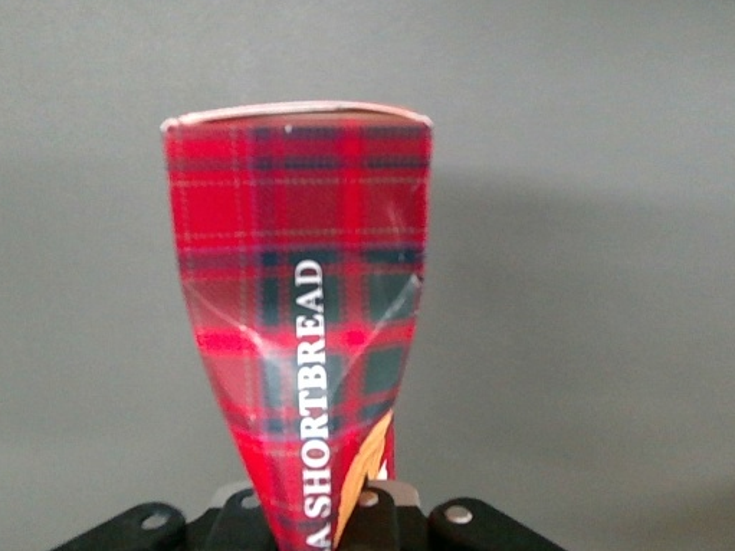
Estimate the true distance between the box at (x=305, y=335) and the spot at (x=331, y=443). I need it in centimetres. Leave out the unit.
1.9
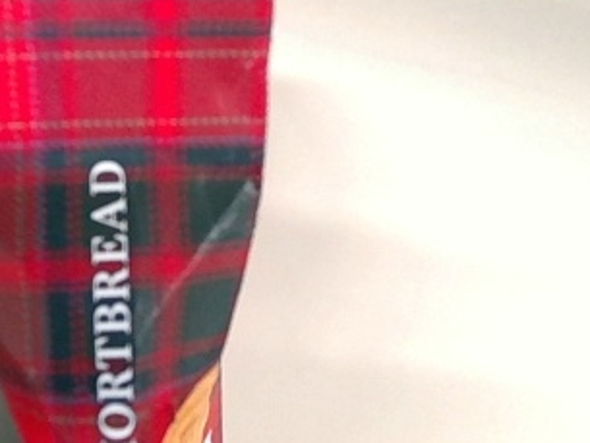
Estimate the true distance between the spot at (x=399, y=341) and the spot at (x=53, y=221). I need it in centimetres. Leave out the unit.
25.6
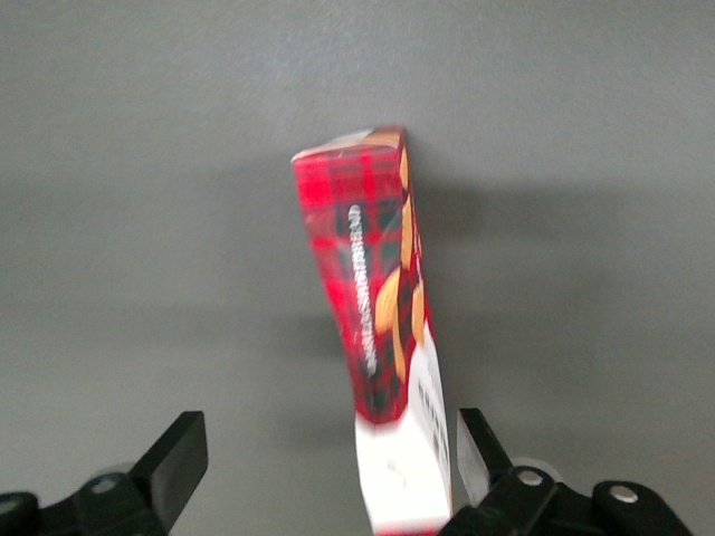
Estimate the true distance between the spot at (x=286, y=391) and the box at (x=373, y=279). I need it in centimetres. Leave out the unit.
18.1
